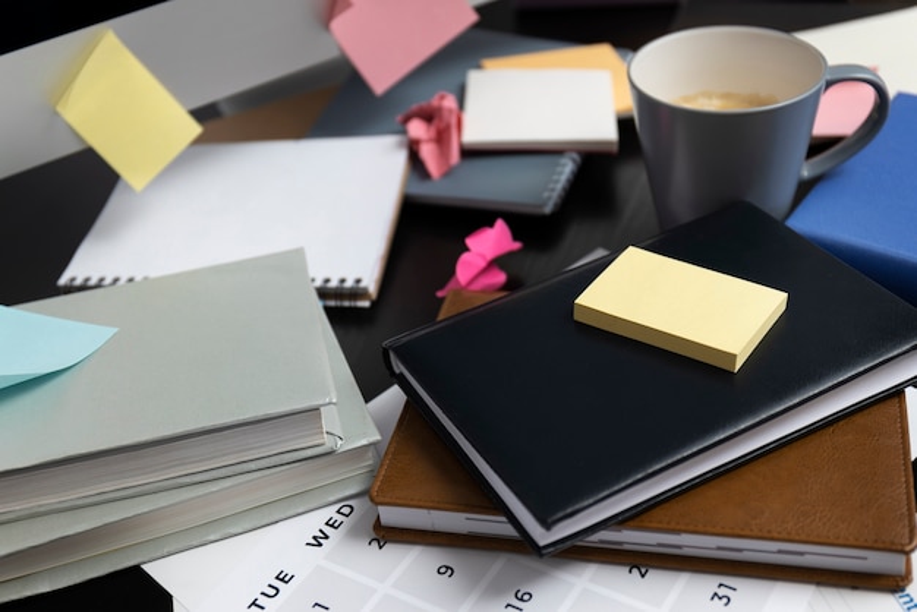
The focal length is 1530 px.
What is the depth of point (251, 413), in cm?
58.4
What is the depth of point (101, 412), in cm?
59.5
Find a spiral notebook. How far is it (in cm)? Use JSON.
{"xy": [257, 214], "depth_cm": 74.6}
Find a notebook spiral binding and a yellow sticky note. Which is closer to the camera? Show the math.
Notebook spiral binding: at (321, 286), depth ≈ 69.8 cm
Yellow sticky note: at (680, 308), depth ≈ 59.8 cm
Comparison: 59.8 < 69.8
Closer: yellow sticky note
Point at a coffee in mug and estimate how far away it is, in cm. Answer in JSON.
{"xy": [737, 119], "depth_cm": 64.3}
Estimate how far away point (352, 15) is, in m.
0.774
